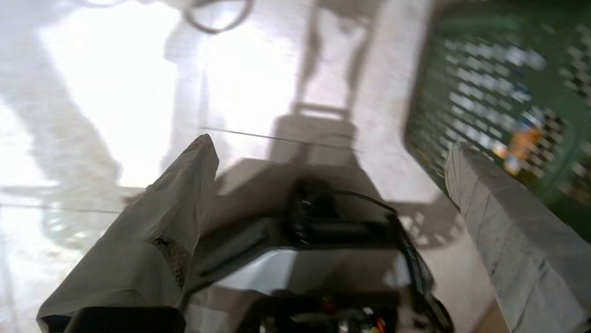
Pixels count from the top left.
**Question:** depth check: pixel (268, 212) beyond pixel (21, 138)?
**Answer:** Yes.

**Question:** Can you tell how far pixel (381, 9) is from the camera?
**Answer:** That's 598 millimetres.

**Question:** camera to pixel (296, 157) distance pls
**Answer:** It's roughly 678 millimetres from the lens.

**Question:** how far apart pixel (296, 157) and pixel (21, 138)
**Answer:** 475 millimetres or so.

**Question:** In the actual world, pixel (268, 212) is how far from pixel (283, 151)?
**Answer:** It comes to 145 millimetres.

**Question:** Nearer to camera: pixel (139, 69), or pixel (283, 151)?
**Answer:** pixel (139, 69)

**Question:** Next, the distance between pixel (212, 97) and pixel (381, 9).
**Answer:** Roughly 360 millimetres.

